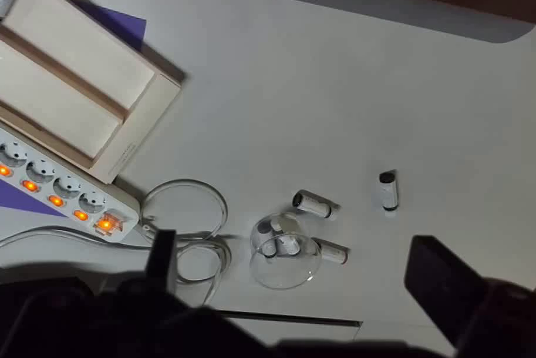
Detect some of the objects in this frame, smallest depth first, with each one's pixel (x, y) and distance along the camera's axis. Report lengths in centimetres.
1. white battery: [387, 180]; 67.4 cm
2. white battery: [303, 200]; 68.5 cm
3. white battery: [286, 244]; 71.3 cm
4. white battery: [268, 246]; 71.6 cm
5. clear plastic cup: [283, 256]; 74.5 cm
6. white battery: [330, 251]; 75.4 cm

